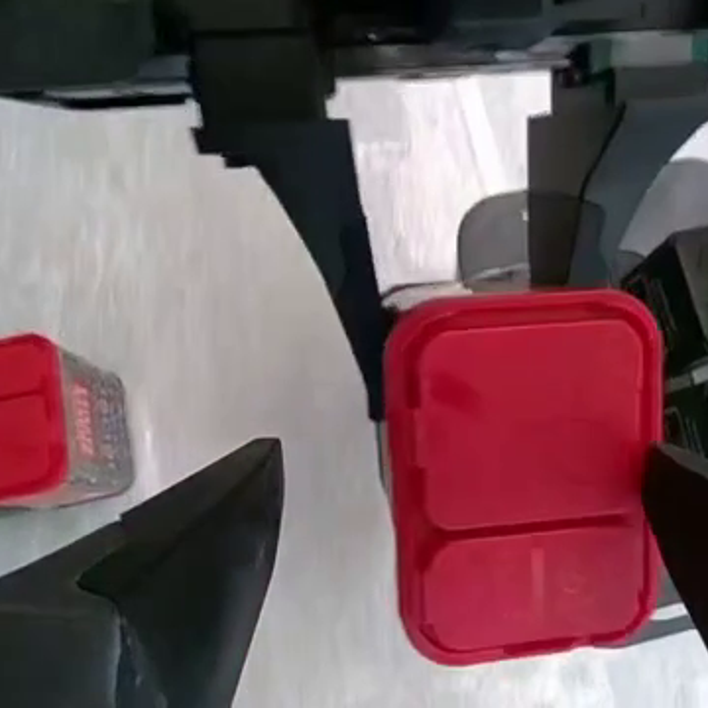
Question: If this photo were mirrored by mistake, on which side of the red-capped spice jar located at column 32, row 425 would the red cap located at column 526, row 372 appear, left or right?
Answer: left

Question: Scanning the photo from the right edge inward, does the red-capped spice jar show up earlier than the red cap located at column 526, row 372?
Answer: no

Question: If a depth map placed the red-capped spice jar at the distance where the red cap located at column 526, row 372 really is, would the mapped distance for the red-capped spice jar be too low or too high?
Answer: too low

